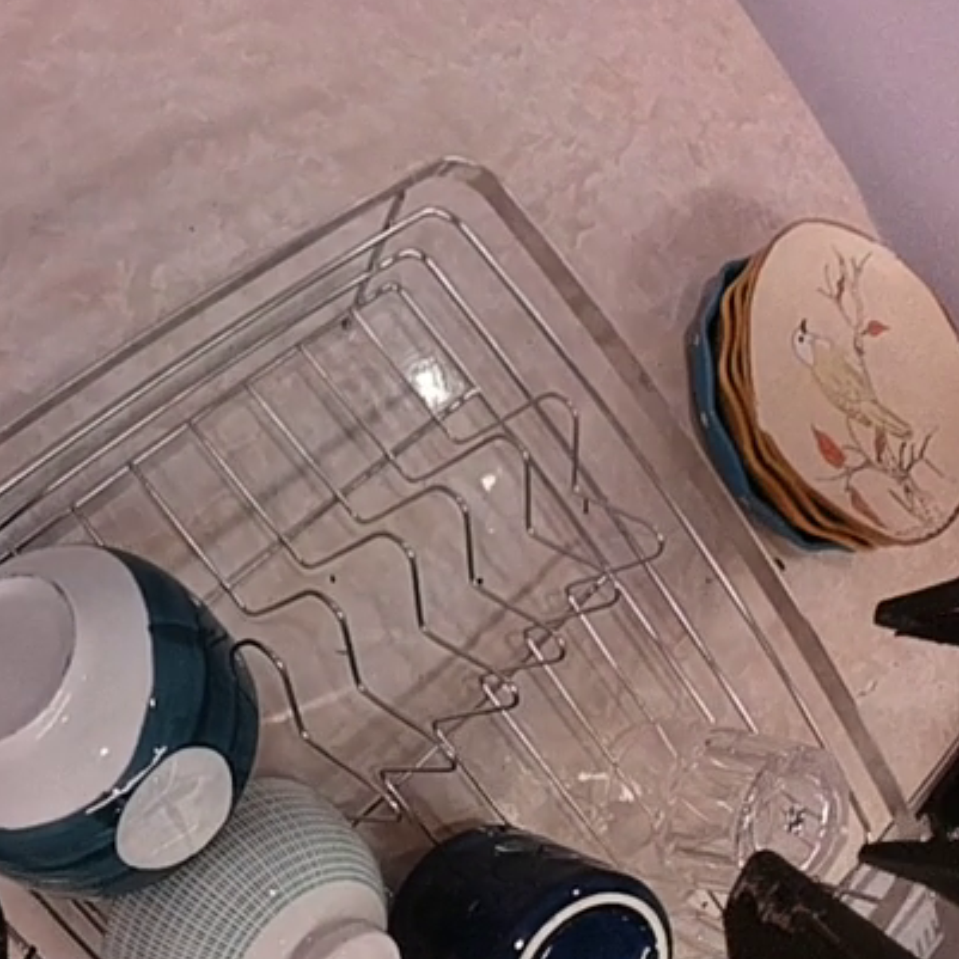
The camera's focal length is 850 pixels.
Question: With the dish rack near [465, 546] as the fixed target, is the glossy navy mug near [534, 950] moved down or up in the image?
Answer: Up.

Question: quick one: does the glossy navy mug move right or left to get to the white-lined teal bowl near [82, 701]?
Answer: Left.

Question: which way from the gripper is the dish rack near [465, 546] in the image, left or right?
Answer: Right.

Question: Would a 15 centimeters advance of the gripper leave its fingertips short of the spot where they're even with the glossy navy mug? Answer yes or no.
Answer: No.

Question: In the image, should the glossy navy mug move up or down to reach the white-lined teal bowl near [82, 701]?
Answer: Up.

